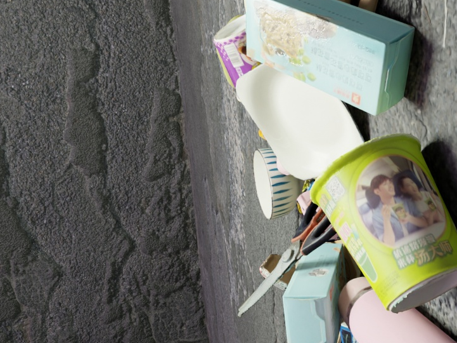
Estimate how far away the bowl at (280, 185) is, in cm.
95.1
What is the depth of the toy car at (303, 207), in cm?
75.9
